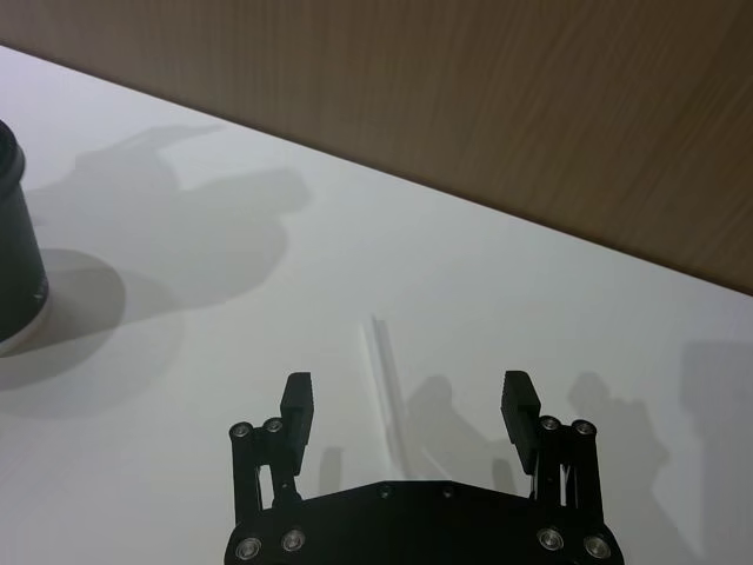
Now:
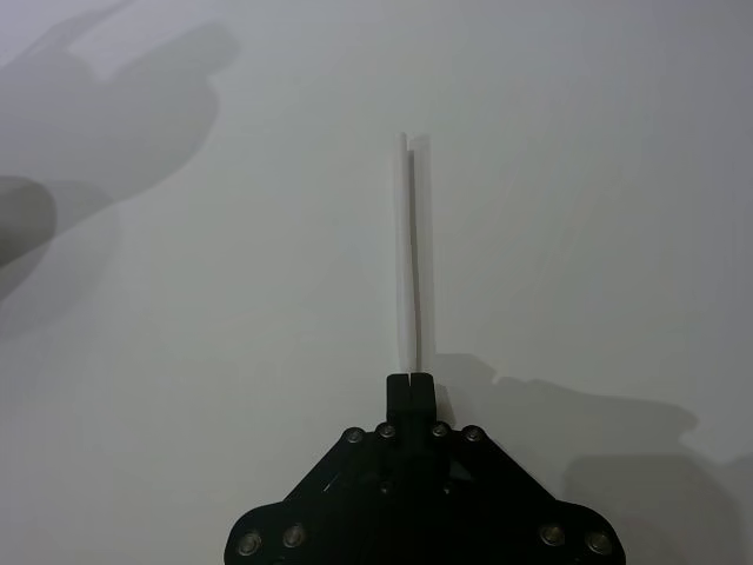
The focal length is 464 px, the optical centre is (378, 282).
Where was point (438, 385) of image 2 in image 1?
hidden
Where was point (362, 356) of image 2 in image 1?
hidden
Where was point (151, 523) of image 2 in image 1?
out of view
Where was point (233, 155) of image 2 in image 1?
[296, 293]
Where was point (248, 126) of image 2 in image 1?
[312, 270]
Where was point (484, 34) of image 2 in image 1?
[507, 246]
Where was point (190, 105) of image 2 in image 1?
[262, 236]
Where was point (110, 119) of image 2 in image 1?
[188, 227]
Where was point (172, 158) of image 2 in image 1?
[241, 280]
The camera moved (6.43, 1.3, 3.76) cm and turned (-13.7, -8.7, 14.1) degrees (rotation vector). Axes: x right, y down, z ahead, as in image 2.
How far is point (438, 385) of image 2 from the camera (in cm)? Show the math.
Same point in image 1: hidden, so can't triangulate
Depth ≈ 17.4 cm
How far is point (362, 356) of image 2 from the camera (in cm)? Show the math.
Same point in image 1: hidden, so can't triangulate
Depth ≈ 18.2 cm
